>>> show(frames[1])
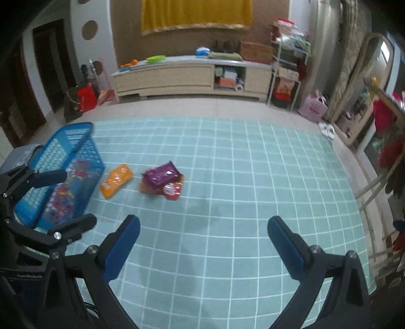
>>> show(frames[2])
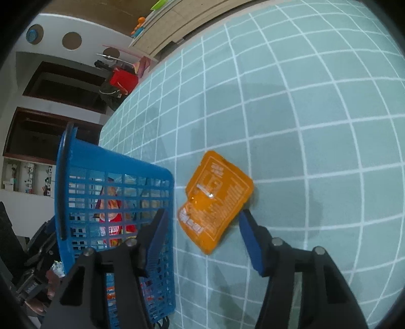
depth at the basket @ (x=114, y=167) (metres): 0.12
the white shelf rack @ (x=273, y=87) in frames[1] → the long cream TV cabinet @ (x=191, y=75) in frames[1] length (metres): 0.80
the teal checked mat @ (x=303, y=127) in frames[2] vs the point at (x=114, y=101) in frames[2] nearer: teal checked mat @ (x=303, y=127) in frames[2]
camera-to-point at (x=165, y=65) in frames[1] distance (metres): 1.17
